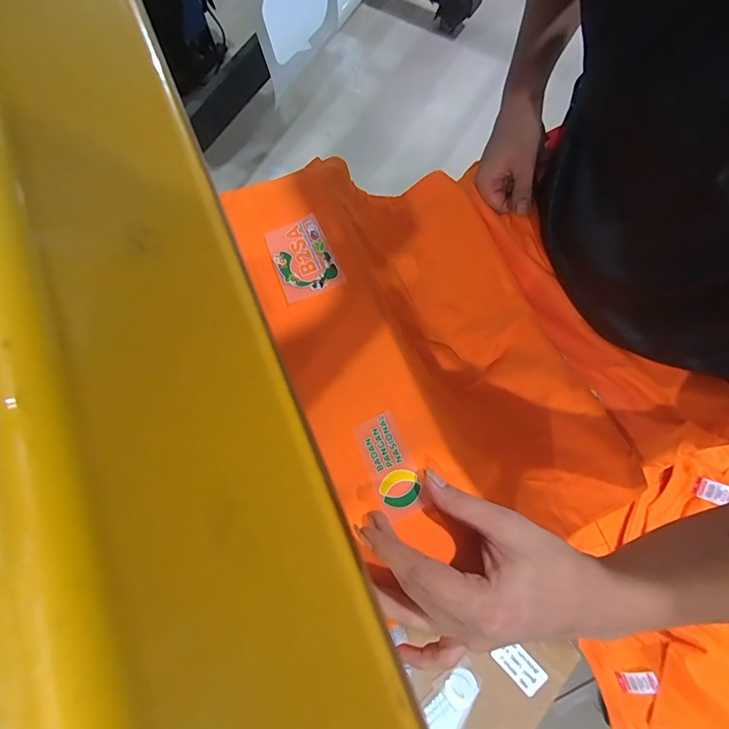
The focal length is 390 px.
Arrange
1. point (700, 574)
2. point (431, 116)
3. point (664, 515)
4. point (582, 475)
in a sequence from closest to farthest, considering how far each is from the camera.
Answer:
point (700, 574), point (582, 475), point (664, 515), point (431, 116)

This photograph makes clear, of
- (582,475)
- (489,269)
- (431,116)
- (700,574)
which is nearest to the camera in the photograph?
(700,574)

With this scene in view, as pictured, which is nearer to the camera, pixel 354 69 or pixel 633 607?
pixel 633 607

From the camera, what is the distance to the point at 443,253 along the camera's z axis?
0.50 m

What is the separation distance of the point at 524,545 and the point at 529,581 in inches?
0.88

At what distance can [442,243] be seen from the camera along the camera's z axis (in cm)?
50.1

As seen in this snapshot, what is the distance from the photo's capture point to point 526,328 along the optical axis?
0.44 metres

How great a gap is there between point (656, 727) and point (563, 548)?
0.58 meters

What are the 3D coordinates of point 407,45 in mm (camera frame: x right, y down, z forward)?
(155, -1145, 1418)

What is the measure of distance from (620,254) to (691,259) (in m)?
0.05

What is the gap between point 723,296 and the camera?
262 mm

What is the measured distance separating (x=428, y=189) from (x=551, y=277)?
197mm

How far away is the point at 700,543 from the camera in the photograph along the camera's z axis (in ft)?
0.88

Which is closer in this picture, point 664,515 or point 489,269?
point 489,269

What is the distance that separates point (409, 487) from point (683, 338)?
25.8cm

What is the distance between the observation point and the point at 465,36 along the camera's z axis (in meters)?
1.41

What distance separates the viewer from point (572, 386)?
41.8 cm

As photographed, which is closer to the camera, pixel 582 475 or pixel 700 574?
pixel 700 574

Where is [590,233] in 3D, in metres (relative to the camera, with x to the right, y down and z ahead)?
(0.192, -0.111, 0.335)

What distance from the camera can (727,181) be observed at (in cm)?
21.8

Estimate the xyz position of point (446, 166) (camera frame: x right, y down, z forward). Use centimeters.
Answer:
(26.4, -64.1, 127.7)

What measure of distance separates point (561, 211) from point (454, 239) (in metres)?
0.15

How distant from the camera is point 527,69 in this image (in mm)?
415
